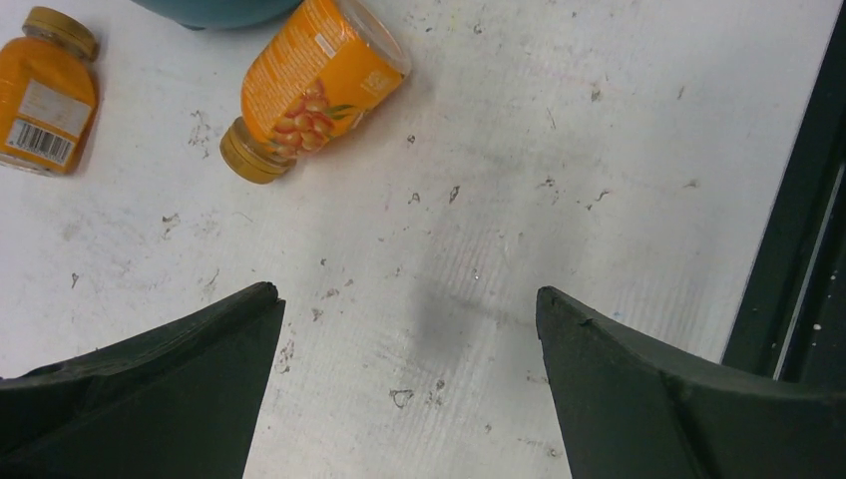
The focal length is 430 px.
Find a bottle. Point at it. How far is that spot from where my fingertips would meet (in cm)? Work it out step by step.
Where the fingertips would meet: pixel (405, 294), depth ≈ 14.9 cm
Bottle: pixel (333, 64), depth ≈ 20.9 cm
Ahead = object depth - fingertip depth = 20.9 - 14.9 = 6.0 cm
Right of the fingertips ≈ -3.7 cm
Down from the fingertips ≈ -10.5 cm
Total distance = √(ahead² + right² + down²) = √(6.0² + (-3.7)² + (-10.5)²) = 12.6 cm
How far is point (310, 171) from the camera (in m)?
0.282
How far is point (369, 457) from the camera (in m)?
0.251
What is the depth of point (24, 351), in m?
0.331
